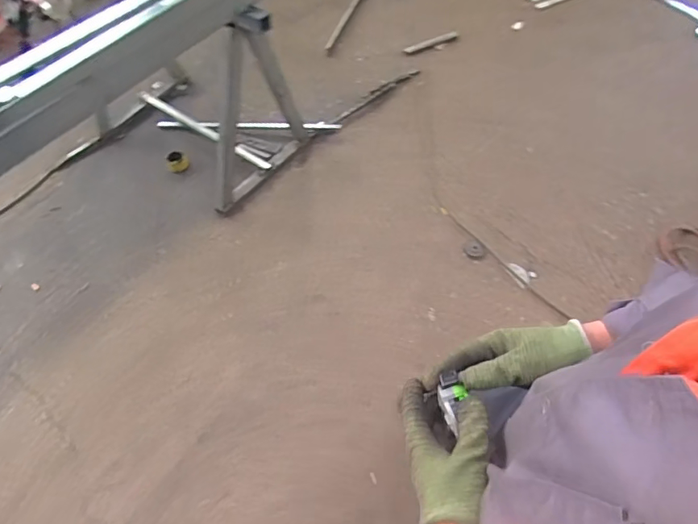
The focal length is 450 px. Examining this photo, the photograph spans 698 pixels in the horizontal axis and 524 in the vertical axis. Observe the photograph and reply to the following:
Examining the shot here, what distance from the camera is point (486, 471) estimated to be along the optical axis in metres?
0.41

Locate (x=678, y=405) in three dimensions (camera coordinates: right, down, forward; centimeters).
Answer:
(15.8, 6.9, 21.8)

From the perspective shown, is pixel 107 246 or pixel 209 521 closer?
pixel 209 521

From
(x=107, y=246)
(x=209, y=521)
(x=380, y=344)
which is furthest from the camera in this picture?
(x=107, y=246)

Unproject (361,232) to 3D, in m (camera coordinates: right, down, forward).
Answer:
(0.052, -0.123, 1.887)

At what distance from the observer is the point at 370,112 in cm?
231.4

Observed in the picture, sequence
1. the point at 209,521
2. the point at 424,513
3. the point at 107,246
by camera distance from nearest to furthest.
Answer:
the point at 424,513 < the point at 209,521 < the point at 107,246

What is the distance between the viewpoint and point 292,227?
1881 mm

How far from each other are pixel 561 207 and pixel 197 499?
1.86 metres

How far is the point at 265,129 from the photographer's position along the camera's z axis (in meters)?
2.21

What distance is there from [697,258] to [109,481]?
2393 millimetres

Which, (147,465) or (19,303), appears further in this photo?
(19,303)

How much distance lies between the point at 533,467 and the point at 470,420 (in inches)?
4.47

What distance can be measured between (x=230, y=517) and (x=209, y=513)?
2.42 inches

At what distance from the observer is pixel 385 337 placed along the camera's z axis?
1.64 metres

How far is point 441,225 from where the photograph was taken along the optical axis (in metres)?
1.92

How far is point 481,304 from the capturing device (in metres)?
1.75

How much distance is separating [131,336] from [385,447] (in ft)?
3.21

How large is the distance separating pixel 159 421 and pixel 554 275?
1.57 metres

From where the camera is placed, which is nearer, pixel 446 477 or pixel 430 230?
pixel 446 477

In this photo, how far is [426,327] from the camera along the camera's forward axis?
1680 mm

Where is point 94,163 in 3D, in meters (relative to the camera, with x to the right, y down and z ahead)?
(-1.133, -0.440, 2.014)

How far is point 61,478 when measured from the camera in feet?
4.56
